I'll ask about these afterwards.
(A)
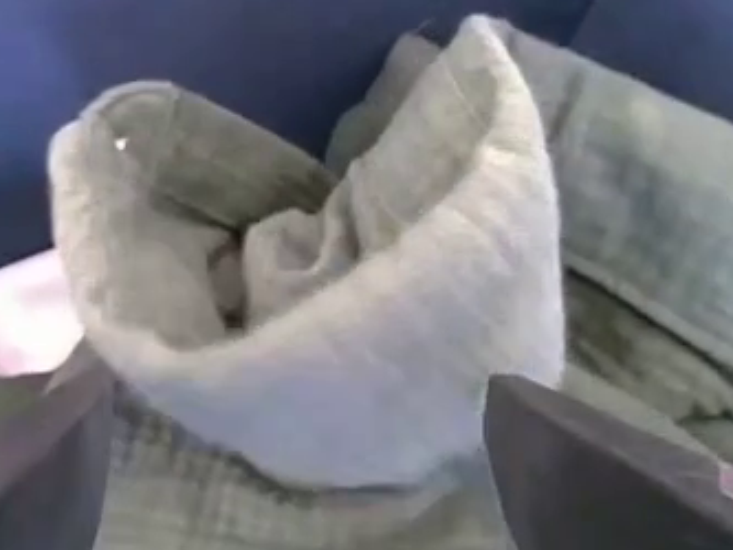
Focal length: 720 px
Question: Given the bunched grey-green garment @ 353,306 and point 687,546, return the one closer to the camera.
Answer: point 687,546

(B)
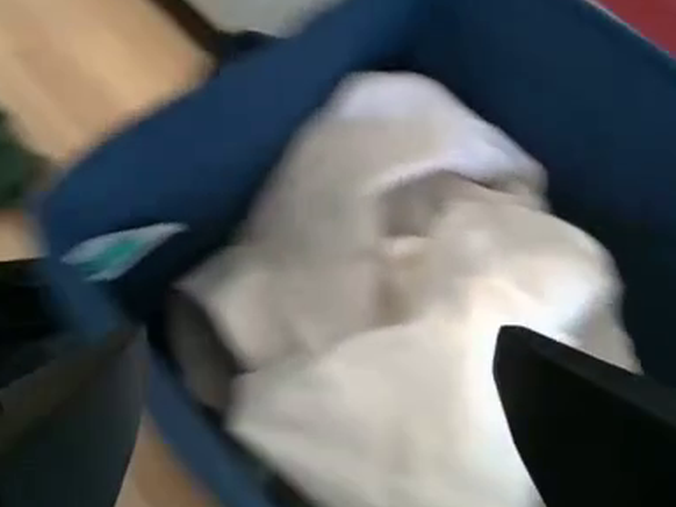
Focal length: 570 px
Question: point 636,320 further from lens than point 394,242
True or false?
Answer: True.

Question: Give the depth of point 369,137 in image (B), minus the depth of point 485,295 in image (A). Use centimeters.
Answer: 17.9

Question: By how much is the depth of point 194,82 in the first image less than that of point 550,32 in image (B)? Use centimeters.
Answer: 11.2

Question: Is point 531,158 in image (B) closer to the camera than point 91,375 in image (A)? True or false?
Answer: False.

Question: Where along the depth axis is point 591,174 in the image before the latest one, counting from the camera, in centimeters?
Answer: 18.2

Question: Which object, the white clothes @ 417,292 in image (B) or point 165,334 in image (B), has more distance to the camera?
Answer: point 165,334 in image (B)

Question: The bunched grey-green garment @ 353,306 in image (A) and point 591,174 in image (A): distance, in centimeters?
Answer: 9.0

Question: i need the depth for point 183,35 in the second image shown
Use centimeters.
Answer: 54.1

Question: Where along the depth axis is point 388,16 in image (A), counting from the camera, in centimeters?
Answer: 19.7

